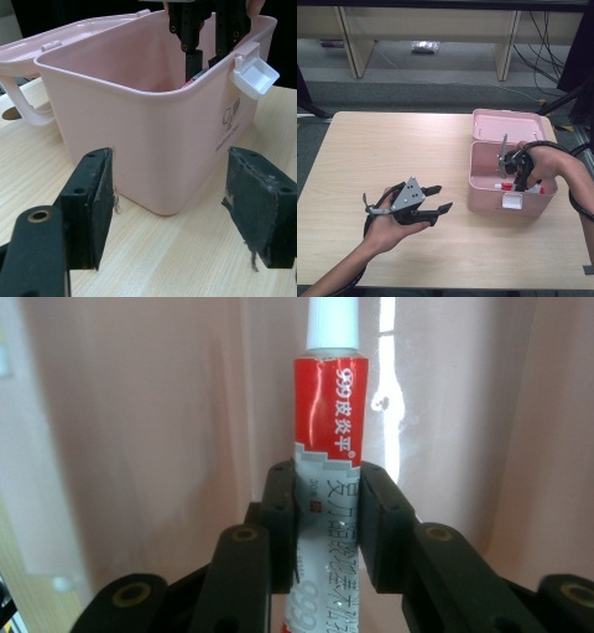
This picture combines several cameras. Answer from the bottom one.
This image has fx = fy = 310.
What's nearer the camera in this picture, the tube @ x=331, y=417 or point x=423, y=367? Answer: tube @ x=331, y=417
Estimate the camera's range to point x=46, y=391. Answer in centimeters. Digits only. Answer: 17.4
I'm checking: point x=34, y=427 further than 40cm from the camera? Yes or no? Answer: No
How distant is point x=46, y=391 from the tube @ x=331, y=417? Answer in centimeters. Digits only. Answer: 18.7
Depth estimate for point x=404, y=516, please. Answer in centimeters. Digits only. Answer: 6.9
